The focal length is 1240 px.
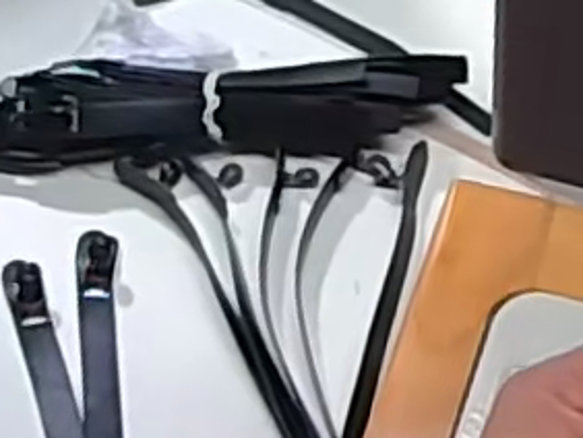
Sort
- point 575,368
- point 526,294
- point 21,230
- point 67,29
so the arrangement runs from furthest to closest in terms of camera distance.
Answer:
point 67,29 > point 21,230 > point 526,294 > point 575,368

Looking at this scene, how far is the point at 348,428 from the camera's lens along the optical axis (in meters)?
0.496

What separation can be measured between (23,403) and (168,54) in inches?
7.93

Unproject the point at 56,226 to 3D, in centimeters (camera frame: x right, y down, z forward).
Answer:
(-10.8, 0.3, 57.7)

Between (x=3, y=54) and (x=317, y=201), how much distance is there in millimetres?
195

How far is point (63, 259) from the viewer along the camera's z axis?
1.853 ft

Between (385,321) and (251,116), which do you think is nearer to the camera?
(385,321)

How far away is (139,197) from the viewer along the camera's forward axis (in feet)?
1.931

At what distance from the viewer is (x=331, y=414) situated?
50.2 cm

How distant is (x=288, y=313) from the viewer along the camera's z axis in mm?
541

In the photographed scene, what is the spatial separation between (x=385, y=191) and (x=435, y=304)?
0.264ft

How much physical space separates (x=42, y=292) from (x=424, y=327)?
0.174 metres

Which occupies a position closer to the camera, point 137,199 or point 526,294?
point 526,294

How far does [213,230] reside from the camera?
57.1 cm

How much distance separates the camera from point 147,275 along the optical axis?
56.0cm

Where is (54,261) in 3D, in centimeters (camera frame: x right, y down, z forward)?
(-10.7, 1.9, 56.4)

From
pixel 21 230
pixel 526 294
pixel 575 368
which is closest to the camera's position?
pixel 575 368

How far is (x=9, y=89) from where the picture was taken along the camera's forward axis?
62.2 centimetres

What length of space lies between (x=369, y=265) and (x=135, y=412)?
4.80 inches

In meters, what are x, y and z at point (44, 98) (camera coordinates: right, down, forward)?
(-0.122, -0.060, 0.620)

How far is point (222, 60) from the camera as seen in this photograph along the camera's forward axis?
63.3cm

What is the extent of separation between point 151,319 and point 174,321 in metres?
0.011

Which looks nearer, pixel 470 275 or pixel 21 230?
pixel 470 275
